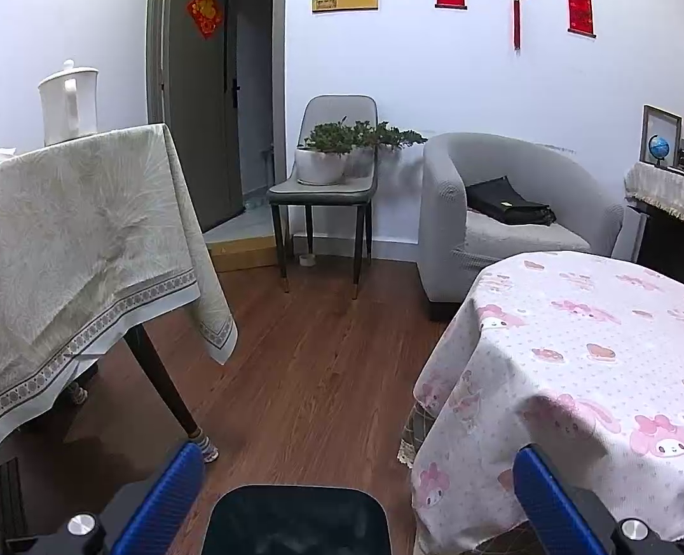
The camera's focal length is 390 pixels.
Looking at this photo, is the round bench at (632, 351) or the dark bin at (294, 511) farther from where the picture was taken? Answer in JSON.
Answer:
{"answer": "dark bin"}
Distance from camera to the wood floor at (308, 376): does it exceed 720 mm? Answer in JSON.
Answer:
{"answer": true}
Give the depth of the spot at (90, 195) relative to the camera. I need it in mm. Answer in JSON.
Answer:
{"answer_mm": 419}
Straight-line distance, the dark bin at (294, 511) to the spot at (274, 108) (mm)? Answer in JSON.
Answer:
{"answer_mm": 1846}
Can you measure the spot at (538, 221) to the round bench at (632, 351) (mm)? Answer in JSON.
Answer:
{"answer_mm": 1189}
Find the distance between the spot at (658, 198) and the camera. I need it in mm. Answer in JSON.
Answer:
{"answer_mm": 1262}
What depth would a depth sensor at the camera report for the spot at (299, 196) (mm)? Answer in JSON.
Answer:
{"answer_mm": 1486}
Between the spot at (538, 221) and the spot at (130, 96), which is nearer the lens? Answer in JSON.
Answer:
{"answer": "spot at (538, 221)"}
